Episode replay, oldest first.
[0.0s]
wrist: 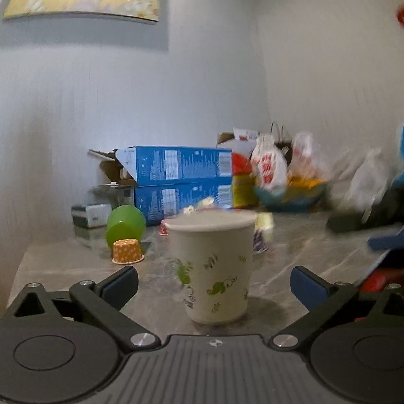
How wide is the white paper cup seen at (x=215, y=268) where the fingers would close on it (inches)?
Roughly 2.2in.

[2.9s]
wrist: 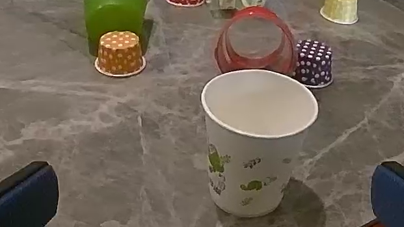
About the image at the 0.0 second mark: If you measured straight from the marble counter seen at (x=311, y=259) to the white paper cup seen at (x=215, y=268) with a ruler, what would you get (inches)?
Somewhere around 7.6in.

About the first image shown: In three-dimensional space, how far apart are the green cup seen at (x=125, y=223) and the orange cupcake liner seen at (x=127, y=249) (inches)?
About 2.0in.

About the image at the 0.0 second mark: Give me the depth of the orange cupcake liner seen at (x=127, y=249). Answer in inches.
Approximately 12.9in.

